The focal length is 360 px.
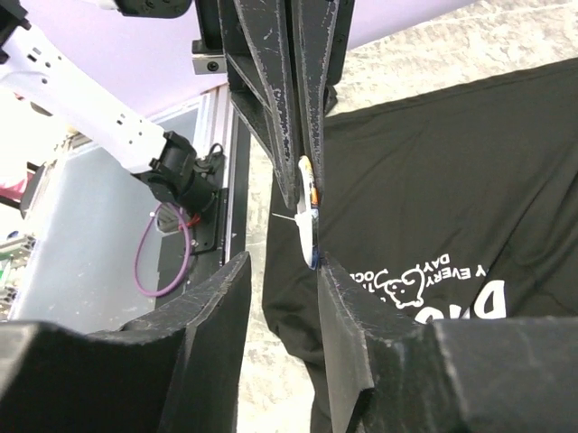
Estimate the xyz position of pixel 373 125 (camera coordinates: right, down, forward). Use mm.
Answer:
(120, -139, 552)

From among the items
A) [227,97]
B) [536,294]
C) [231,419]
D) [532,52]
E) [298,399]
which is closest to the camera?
[231,419]

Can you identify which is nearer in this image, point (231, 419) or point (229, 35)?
point (231, 419)

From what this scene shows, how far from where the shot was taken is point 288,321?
0.445m

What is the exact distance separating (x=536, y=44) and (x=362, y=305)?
592mm

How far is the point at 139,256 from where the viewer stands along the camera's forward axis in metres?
0.628

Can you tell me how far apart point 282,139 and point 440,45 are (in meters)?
0.561

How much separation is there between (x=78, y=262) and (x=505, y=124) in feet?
2.542

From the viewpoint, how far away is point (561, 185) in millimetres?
402

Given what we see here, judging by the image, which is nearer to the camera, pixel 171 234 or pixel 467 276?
pixel 467 276

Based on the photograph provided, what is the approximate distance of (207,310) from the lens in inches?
3.33

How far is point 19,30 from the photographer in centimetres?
35.4

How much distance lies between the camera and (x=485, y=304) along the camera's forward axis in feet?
1.218

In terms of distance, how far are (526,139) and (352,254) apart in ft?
0.864

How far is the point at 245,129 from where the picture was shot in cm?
68.1

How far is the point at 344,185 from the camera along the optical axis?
52.4 cm

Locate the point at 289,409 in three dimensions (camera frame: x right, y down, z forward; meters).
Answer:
(-0.008, 0.227, 0.411)
